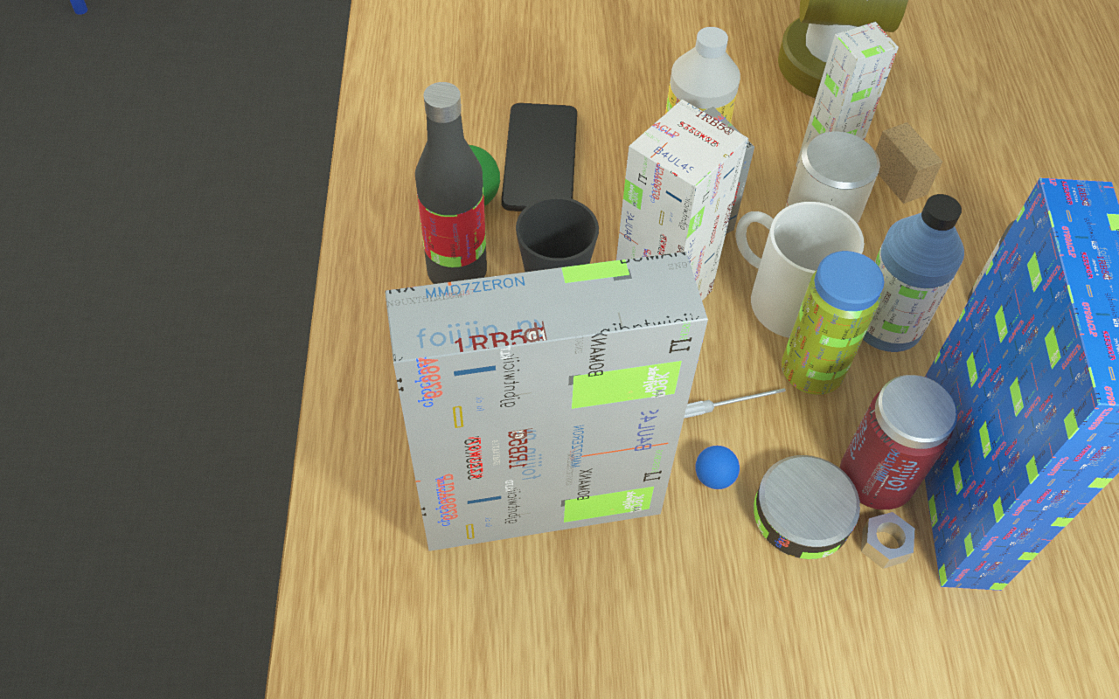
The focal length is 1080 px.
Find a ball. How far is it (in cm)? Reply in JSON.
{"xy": [717, 467], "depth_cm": 92.4}
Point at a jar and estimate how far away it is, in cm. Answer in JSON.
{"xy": [899, 440], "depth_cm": 85.1}
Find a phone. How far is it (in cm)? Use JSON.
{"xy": [538, 154], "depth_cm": 115.7}
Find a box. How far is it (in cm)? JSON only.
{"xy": [545, 394], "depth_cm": 73.4}
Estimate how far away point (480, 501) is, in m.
0.85
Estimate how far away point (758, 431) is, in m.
0.99
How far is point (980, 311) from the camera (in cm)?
85.4
